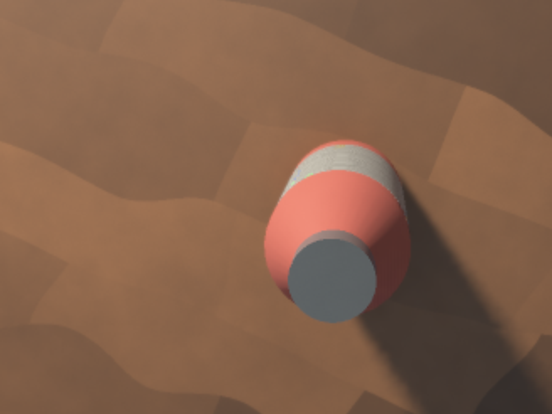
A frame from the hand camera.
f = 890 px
Comparing the spot at pixel <440, 379> with the bottle at <339, 233>, the object at greater depth is the spot at pixel <440, 379>.
From the look of it, the spot at pixel <313, 293> is 30.4 centimeters from the camera.
The spot at pixel <46, 233> appears at a camera distance of 46.2 centimeters.
The camera is separated from the spot at pixel <29, 290> by 47.0 centimeters.
The 3D distance between the spot at pixel <313, 293> and the bottle at <339, 233> comes to 2.3 centimeters.
The depth of the spot at pixel <34, 391> is 48.3 centimeters.
